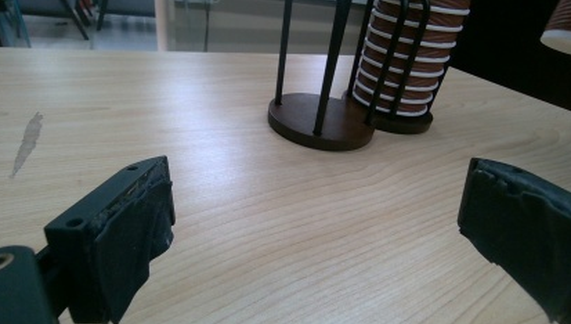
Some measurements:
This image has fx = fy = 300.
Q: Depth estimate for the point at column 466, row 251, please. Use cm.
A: 18.5
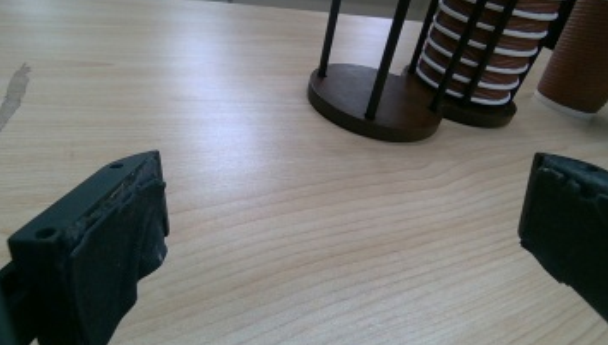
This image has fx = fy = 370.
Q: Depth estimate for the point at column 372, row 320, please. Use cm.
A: 14.6
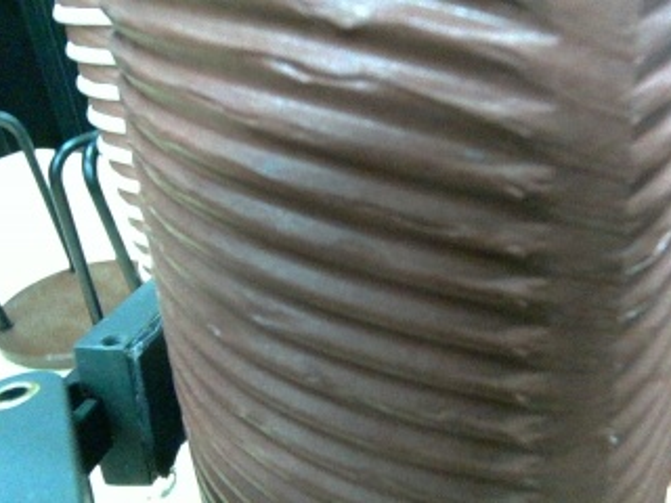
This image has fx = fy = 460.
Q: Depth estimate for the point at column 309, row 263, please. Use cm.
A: 4.5
